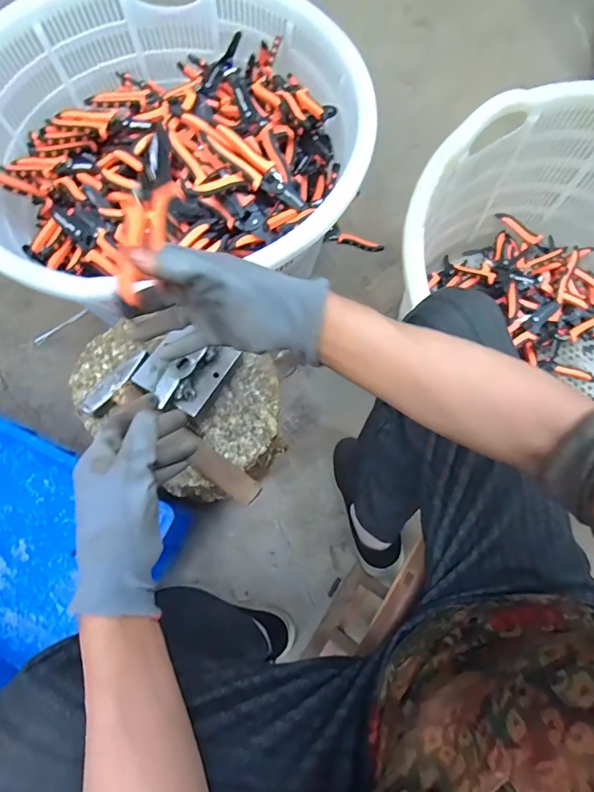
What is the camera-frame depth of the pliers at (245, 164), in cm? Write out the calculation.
Edges: (192, 113), (300, 209)
Actual size parallel to the image plane ≈ 20.5 cm
Size in the image = √((300 - 192)² + (209 - 113)²) = 144 px
Focal length ≈ 410 px
Distance = focal length · actual size / size in the image = 410 · 20.5 / 144 = 58.4 cm
